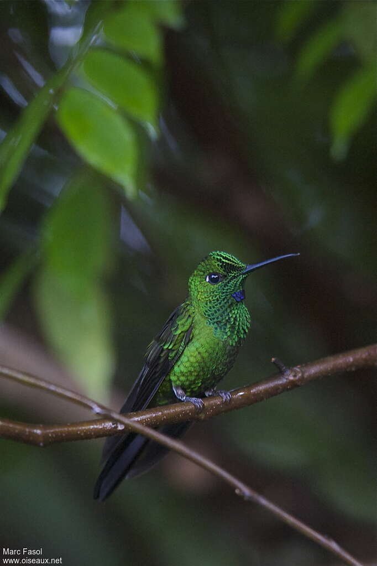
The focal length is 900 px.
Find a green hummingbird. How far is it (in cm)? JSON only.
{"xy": [184, 362], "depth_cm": 32.9}
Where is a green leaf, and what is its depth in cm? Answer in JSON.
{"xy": [78, 281], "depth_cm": 32.4}
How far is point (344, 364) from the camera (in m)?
0.314
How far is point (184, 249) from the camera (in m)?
0.426
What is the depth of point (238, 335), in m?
0.316
